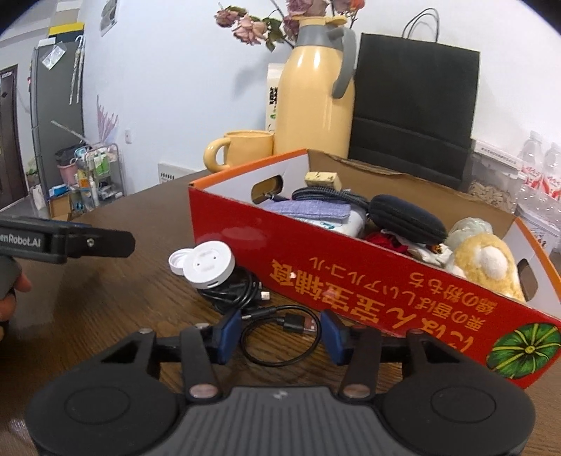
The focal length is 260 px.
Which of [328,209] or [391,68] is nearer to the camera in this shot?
[328,209]

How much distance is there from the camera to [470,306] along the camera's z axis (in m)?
0.121

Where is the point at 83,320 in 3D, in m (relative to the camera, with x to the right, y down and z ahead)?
(-0.160, 0.055, 0.161)

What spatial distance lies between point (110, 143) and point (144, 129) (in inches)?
22.72

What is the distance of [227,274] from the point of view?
18.6cm

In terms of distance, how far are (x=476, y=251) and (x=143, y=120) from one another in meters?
1.460

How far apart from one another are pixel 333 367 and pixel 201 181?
180 mm

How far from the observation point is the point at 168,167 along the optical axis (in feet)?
3.648

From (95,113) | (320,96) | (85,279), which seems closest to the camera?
(85,279)

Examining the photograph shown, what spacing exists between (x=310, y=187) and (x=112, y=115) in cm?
178.2

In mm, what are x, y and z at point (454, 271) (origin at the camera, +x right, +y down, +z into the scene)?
(125, 13, 158)

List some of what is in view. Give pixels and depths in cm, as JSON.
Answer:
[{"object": "dark oval case", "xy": [403, 219], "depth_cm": 19.8}, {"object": "bluish cloth", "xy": [309, 210], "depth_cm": 22.8}, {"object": "red cardboard box", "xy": [350, 276], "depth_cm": 15.9}, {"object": "round white puck", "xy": [208, 266], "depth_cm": 18.8}, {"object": "yellow plush toy", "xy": [483, 263], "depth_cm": 13.8}]

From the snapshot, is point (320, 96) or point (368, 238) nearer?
point (368, 238)

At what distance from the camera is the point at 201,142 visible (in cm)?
92.5

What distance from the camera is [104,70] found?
1186mm

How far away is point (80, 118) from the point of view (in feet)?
5.534

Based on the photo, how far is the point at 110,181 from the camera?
4.874 ft

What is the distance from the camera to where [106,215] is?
12.54 inches
